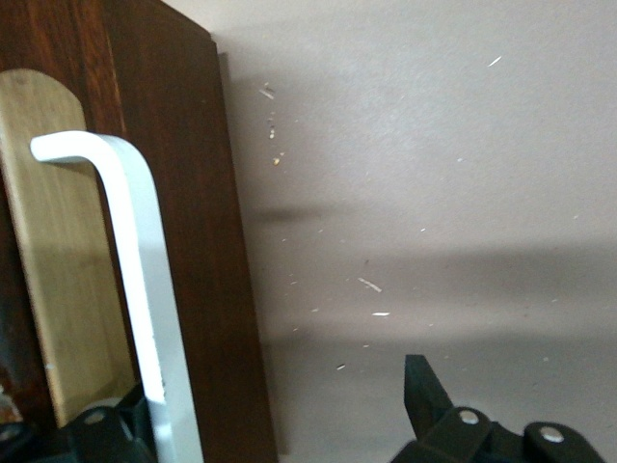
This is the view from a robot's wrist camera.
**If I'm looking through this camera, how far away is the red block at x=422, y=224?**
not found

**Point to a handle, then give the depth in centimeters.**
x=141, y=288, 11.7 cm

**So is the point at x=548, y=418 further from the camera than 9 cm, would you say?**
yes

